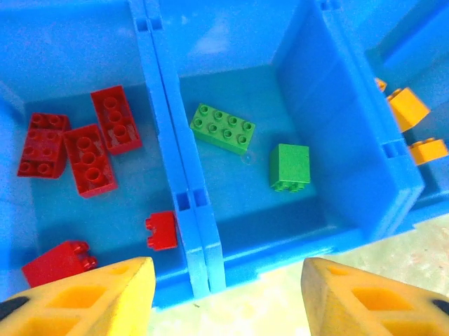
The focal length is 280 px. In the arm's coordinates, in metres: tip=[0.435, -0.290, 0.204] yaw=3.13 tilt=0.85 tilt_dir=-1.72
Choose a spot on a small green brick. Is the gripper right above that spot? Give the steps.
Small green brick: at (214, 126)
Going straight down, the gripper lands at: (208, 256)
Error right in the picture ≈ 0.009 m
Error up in the picture ≈ 0.128 m
Picture right, in the arm's axes = (cos(yaw), sin(yaw)) = (cos(3.13), sin(3.13)) = (-1.000, 0.012)
Picture up, in the arm's axes = (-sin(yaw), cos(yaw)) = (-0.012, -1.000)
Move = error right × picture right + error up × picture up = 0.009 × (-1.000, 0.012) + 0.128 × (-0.012, -1.000) = (-0.011, -0.128) m
New position = tip + move = (0.435, -0.290) + (-0.011, -0.128) = (0.424, -0.418) m
Distance to move = √((-0.011)² + (-0.128)²) = 0.128 m
Lined up (within 0.02 m)? 0.128 ≥ 0.02, so no
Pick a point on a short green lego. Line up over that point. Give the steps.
Short green lego: at (289, 159)
Going straight down, the gripper lands at: (208, 256)
Error right in the picture ≈ 0.083 m
Error up in the picture ≈ 0.094 m
Picture right, in the arm's axes = (cos(yaw), sin(yaw)) = (cos(3.13), sin(3.13)) = (-1.000, 0.012)
Picture up, in the arm's axes = (-sin(yaw), cos(yaw)) = (-0.012, -1.000)
Move = error right × picture right + error up × picture up = 0.083 × (-1.000, 0.012) + 0.094 × (-0.012, -1.000) = (-0.084, -0.093) m
New position = tip + move = (0.435, -0.290) + (-0.084, -0.093) = (0.351, -0.383) m
Distance to move = √((-0.084)² + (-0.093)²) = 0.125 m
Lined up before moving (within 0.02 m)? 0.125 ≥ 0.02, so no
